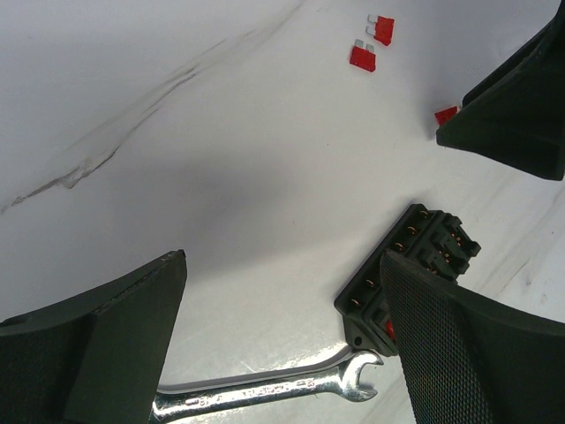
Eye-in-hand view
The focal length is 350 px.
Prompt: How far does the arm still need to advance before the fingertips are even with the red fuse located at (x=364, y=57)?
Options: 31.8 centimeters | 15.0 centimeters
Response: 15.0 centimeters

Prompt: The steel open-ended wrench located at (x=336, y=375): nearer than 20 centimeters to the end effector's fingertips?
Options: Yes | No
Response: Yes

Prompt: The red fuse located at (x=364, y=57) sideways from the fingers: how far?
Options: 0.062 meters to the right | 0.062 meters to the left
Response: 0.062 meters to the right

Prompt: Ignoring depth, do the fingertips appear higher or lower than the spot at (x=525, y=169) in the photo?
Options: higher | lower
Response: lower

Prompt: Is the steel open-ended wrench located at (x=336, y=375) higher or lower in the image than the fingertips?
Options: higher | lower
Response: lower

